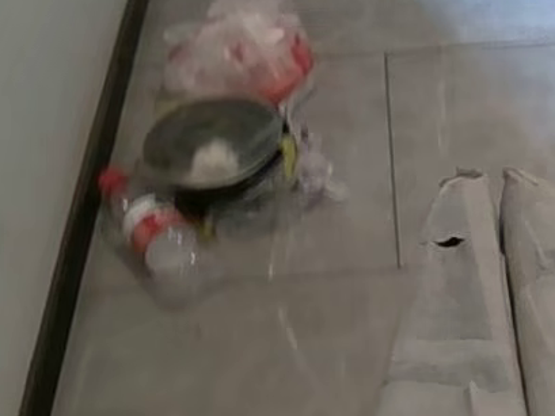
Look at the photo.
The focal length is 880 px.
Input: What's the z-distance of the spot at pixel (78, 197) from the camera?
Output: Approx. 109.7 cm.
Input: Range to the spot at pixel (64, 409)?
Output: Approx. 93.5 cm.
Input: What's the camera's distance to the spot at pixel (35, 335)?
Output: Approx. 94.8 cm.
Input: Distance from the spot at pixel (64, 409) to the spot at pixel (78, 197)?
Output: Approx. 27.2 cm.
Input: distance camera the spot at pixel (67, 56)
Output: Approx. 110.5 cm.
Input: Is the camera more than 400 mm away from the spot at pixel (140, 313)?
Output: Yes.
